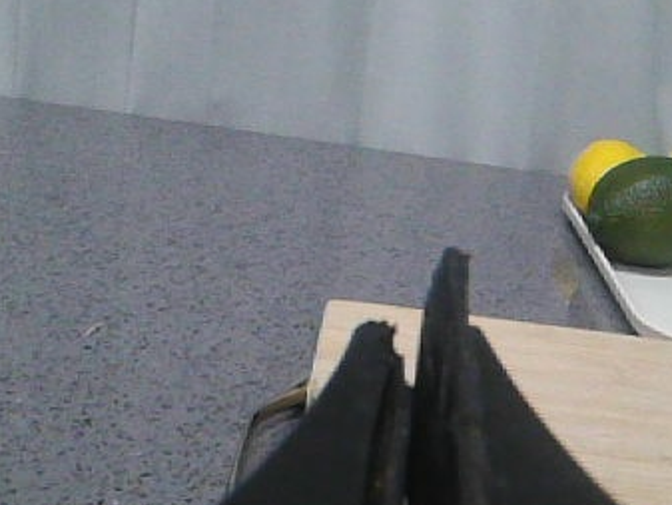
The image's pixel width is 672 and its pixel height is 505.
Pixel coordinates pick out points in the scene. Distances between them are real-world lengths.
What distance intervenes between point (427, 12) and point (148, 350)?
0.433 meters

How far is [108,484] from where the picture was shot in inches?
12.30

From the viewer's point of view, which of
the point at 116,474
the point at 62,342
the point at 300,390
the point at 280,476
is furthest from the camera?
the point at 62,342

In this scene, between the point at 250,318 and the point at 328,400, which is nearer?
the point at 328,400

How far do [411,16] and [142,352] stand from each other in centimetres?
43.2

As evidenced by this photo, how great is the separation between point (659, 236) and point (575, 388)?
0.653ft

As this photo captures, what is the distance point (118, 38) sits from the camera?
76.1 centimetres

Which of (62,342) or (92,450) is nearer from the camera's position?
(92,450)

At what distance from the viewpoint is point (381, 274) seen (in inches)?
20.23

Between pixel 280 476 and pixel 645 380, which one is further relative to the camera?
pixel 645 380

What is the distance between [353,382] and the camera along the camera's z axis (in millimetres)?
103

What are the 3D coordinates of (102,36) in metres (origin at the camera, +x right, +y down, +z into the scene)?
(-0.178, -0.166, 0.761)

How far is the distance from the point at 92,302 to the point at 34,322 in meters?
0.031

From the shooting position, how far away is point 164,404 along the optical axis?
36.2 centimetres

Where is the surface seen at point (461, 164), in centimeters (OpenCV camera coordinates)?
(10.0, -7.0, 77.2)

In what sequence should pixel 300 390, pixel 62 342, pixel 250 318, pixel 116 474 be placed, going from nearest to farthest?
pixel 116 474 → pixel 300 390 → pixel 62 342 → pixel 250 318

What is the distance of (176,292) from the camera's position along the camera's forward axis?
1.511 feet

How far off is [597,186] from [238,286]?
0.745 feet

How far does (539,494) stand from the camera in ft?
0.254

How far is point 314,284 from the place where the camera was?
0.491 m

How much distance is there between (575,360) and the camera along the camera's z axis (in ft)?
1.301

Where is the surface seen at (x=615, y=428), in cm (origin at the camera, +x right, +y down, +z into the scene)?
(9.9, 6.2, 34.6)

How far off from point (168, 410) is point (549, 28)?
50.2 centimetres
